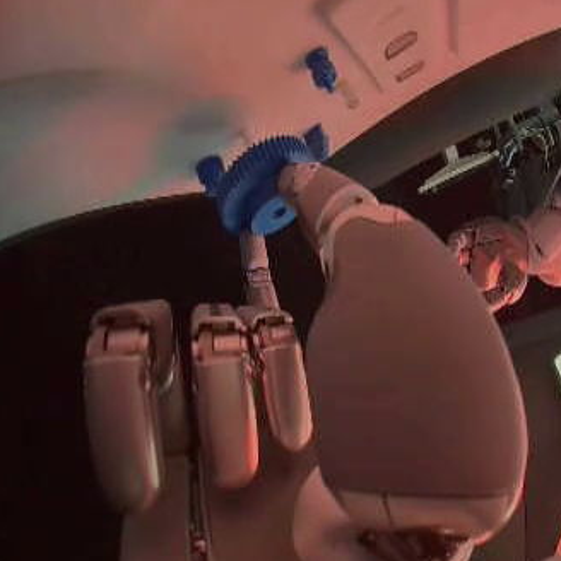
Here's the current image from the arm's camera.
The depth of point x=455, y=48 is 0.108 meters.
Out of point x=479, y=65 and point x=407, y=53, closest to the camera is point x=407, y=53.
The nearer to the camera, of point x=462, y=165 and point x=149, y=199, is point x=149, y=199.
Point x=182, y=82 sits 0.091 meters from the camera.
